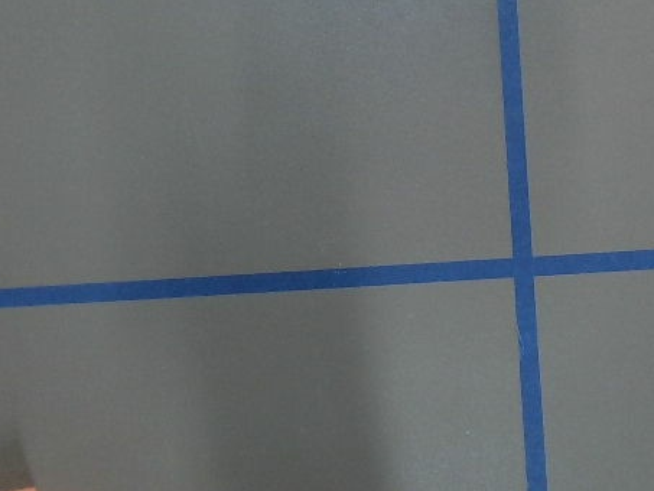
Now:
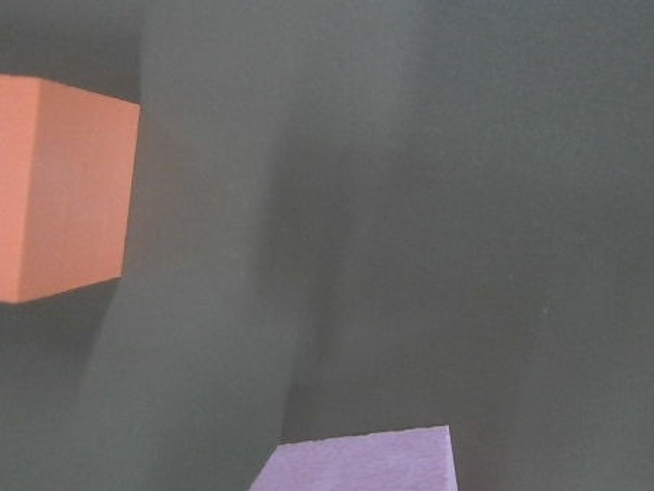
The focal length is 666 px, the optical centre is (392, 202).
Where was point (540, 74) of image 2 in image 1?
[284, 376]
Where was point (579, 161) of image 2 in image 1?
[328, 423]
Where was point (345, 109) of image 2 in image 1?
[169, 440]
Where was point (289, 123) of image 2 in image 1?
[136, 462]
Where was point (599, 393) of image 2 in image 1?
out of view
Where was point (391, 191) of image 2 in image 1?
[217, 483]
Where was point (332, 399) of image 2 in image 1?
out of view
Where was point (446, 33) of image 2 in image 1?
[217, 370]
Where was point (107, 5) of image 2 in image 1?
out of view
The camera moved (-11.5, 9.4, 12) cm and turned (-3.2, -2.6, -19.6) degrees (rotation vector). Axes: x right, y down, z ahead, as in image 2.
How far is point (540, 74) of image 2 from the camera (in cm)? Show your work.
Match in image 1: (284, 376)
Lens distortion: small
Without the rotation = (284, 376) rotated by (3.2, 2.6, 19.6) degrees = (271, 296)
Shift in x = 271 - 540 = -269 px
Pixels from centre = 271 - 392 = -121 px
Depth = (focal length * move right - pixels from centre * move ahead) / shift = (666 * (-11.5) - (-121) * 12) / (-269) = (-7659 - (-1452)) / (-269) = -6207 / (-269) = 23.1 cm
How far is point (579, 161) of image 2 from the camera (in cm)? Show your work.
Match in image 1: (328, 423)
Lens distortion: small
Without the rotation = (328, 423) rotated by (3.2, 2.6, 19.6) degrees = (296, 354)
Shift in x = 296 - 579 = -283 px
Pixels from centre = 296 - 392 = -96 px
Depth = (focal length * move right - pixels from centre * move ahead) / shift = (666 * (-11.5) - (-96) * 12) / (-283) = (-7659 - (-1152)) / (-283) = -6507 / (-283) = 23.0 cm
